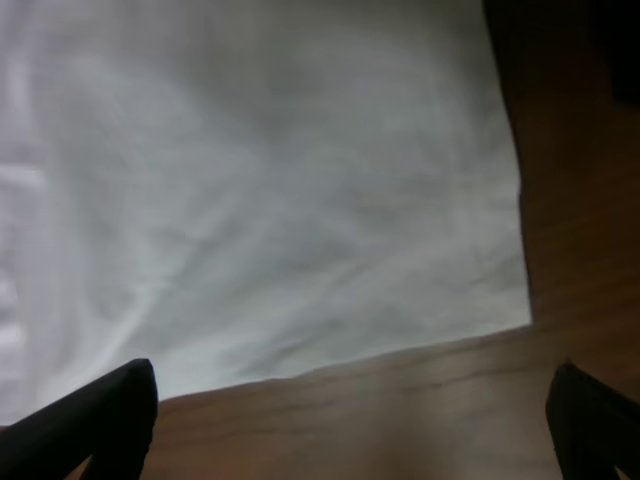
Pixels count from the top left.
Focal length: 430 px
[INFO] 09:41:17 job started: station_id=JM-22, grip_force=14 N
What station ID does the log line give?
JM-22

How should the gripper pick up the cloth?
Pinch it gently at the free corner or along an edge, then lift slowly so it doesn't bunch up.

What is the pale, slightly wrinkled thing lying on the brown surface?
A piece of white or light grey cloth

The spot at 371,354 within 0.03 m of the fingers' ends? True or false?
false

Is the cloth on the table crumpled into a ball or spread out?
It is spread out mostly flat, with some light wrinkles.

